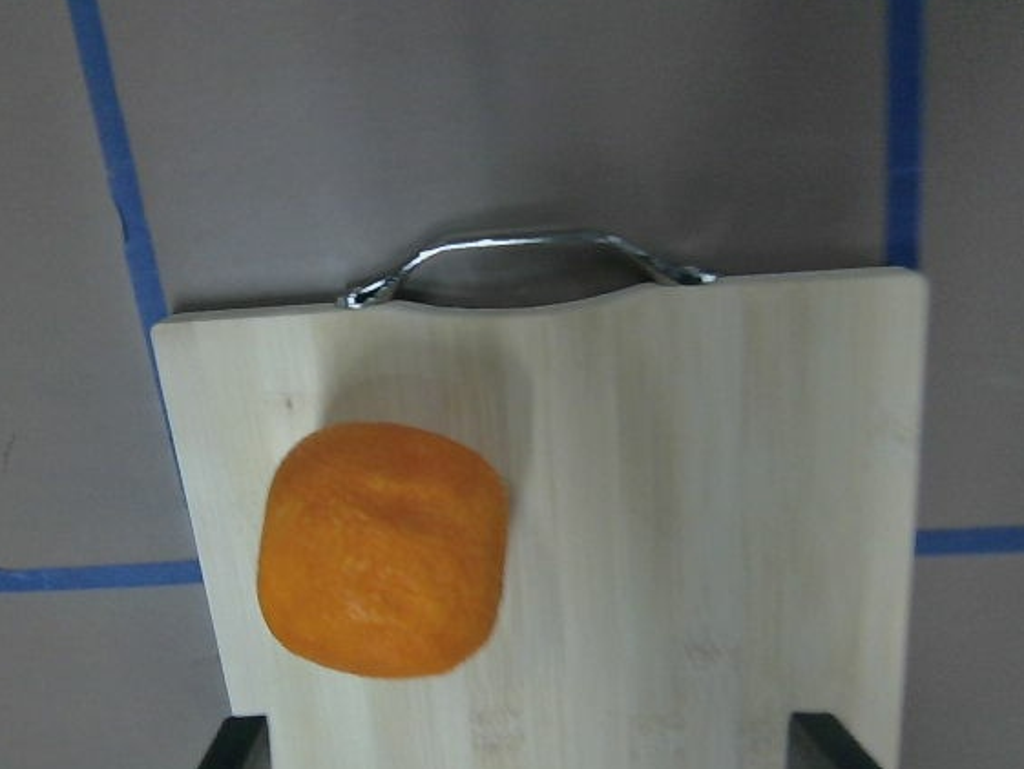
Relative to the camera, the orange sits at a depth of two hundred thirteen millimetres.
